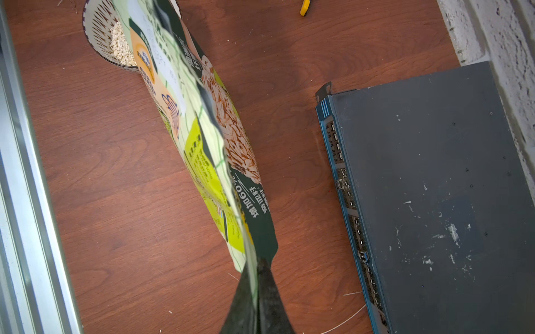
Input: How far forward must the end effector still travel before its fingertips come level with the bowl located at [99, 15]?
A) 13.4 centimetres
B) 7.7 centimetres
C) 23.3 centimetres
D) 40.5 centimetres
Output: C) 23.3 centimetres
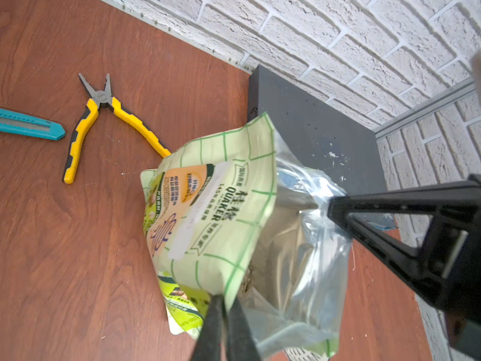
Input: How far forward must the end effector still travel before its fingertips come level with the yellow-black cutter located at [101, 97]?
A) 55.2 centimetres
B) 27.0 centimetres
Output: B) 27.0 centimetres
